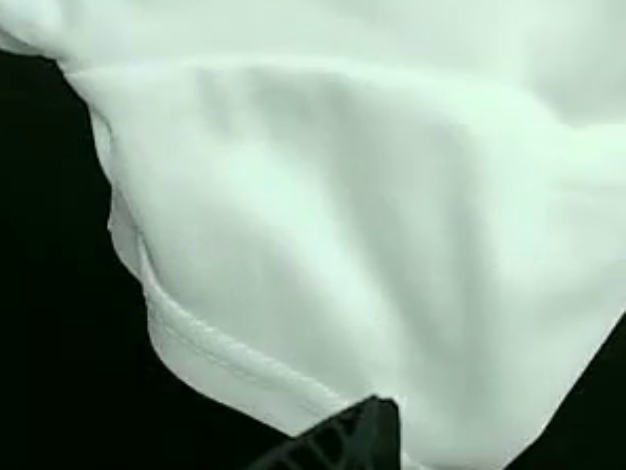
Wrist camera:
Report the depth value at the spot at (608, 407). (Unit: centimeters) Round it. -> Roughly 23 cm.
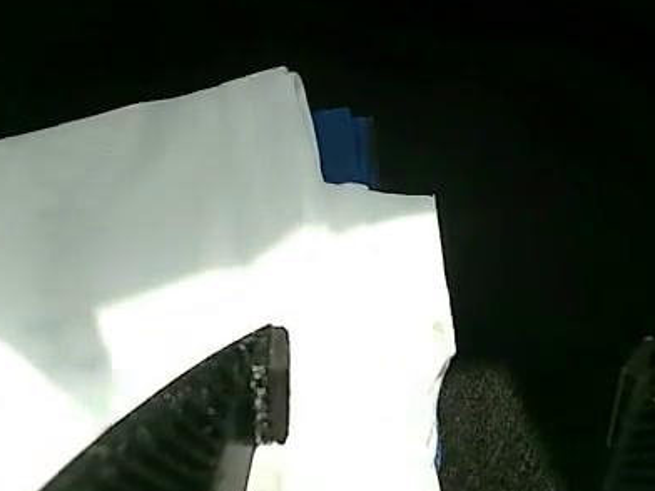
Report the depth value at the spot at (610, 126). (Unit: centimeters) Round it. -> Roughly 32 cm.
